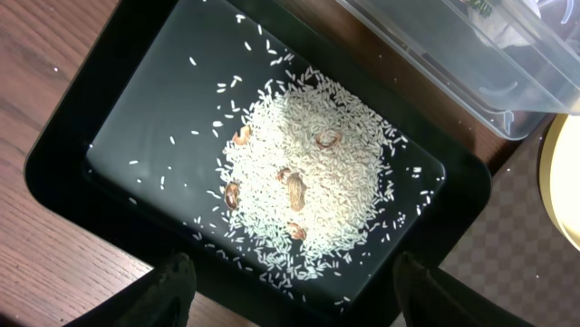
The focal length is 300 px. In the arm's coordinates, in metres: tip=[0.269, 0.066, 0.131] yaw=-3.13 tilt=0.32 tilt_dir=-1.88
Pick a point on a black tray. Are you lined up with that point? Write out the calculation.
Black tray: at (172, 85)
Spot straight below the gripper: (272, 180)
Gap right in the picture ≈ -0.073 m
Gap up in the picture ≈ 0.070 m
Picture right, in the arm's axes = (cos(yaw), sin(yaw)) = (cos(-3.13), sin(-3.13)) = (-1.000, -0.012)
Picture up, in the arm's axes = (-sin(yaw), cos(yaw)) = (0.012, -1.000)
Move = gap right · picture right + gap up · picture up = -0.073 · (-1.000, -0.012) + 0.070 · (0.012, -1.000) = (0.074, -0.069) m
New position = tip + move = (0.269, 0.066) + (0.074, -0.069) = (0.343, -0.003) m
Distance to move = √(0.074² + (-0.069)²) = 0.101 m
Lined up (within 0.02 m)? 0.101 ≥ 0.02, so no
